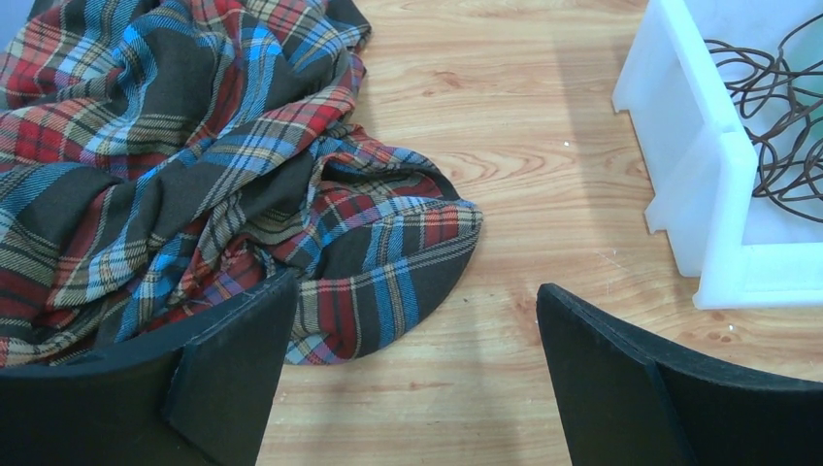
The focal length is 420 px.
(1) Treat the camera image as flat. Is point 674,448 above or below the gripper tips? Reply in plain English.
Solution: Point 674,448 appears below the gripper tips in the camera image.
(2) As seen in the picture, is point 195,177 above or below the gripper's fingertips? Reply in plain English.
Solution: Point 195,177 appears above the gripper's fingertips in the picture.
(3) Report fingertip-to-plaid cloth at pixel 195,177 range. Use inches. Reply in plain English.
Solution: It measures 4.5 inches.
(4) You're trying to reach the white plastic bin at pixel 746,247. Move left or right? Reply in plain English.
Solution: Looks like right.
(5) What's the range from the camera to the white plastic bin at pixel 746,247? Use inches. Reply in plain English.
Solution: Looks like 6.8 inches.
